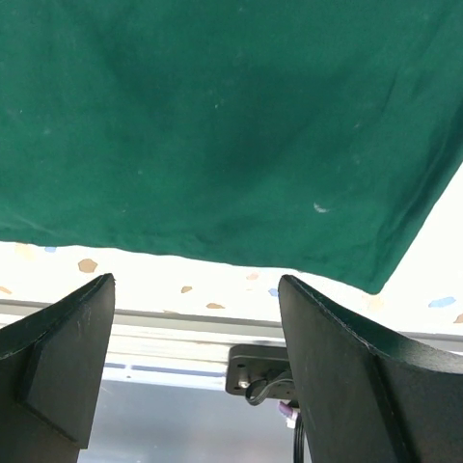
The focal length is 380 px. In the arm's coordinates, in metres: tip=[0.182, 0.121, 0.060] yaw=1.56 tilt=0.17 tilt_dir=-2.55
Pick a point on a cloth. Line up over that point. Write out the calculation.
Cloth: at (293, 134)
Spot straight below the gripper: (206, 207)
Gap right in the picture ≈ 0.036 m
Gap up in the picture ≈ 0.041 m
Picture right, in the arm's axes = (cos(yaw), sin(yaw)) = (cos(1.56), sin(1.56)) = (0.011, 1.000)
Picture up, in the arm's axes = (-sin(yaw), cos(yaw)) = (-1.000, 0.011)
Move = gap right × picture right + gap up × picture up = 0.036 × (0.011, 1.000) + 0.041 × (-1.000, 0.011) = (-0.041, 0.036) m
Goal = tip + move = (0.182, 0.121) + (-0.041, 0.036) = (0.141, 0.157) m
Distance to move = √((-0.041)² + 0.036²) = 0.055 m
Lined up already (within 0.02 m)? 0.055 ≥ 0.02, so no
